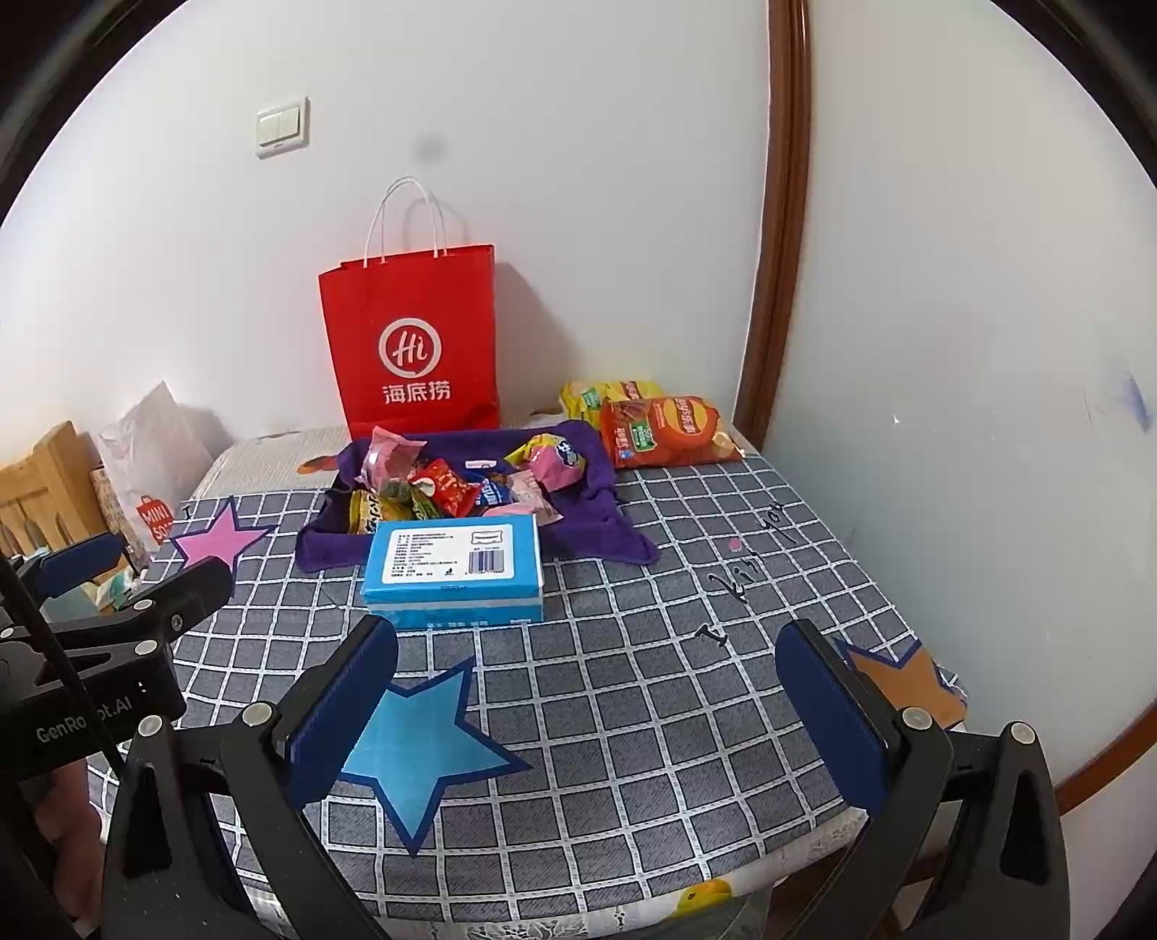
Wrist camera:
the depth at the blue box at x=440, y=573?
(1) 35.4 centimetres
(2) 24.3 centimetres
(1)
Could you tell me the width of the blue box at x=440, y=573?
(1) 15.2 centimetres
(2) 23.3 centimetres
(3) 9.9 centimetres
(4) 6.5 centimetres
(3)
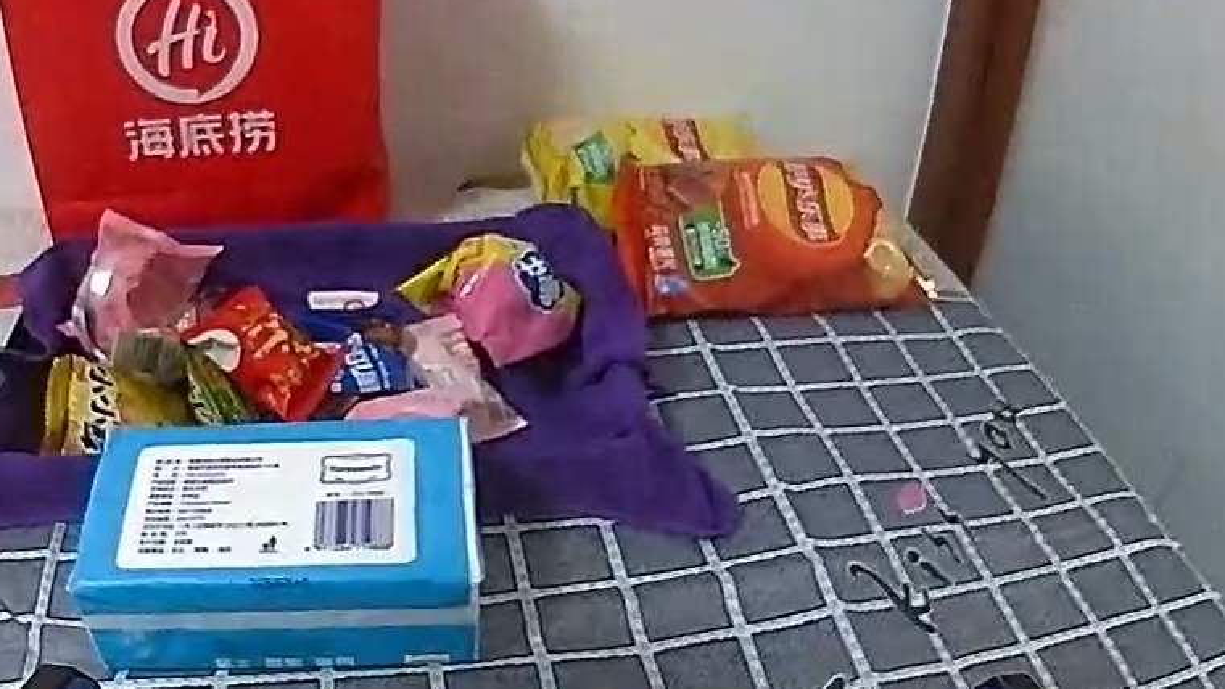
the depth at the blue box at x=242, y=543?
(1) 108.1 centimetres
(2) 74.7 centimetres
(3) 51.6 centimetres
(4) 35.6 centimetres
(4)
